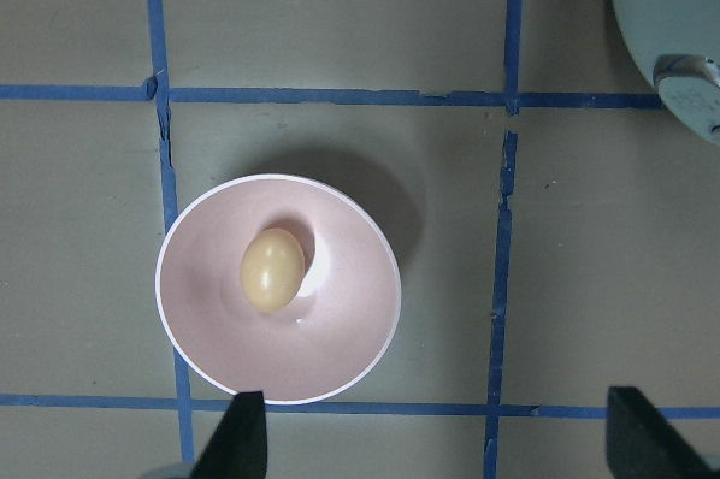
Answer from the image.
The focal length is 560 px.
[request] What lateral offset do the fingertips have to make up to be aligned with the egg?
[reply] 3.5 in left
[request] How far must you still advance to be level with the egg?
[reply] roughly 8.2 in
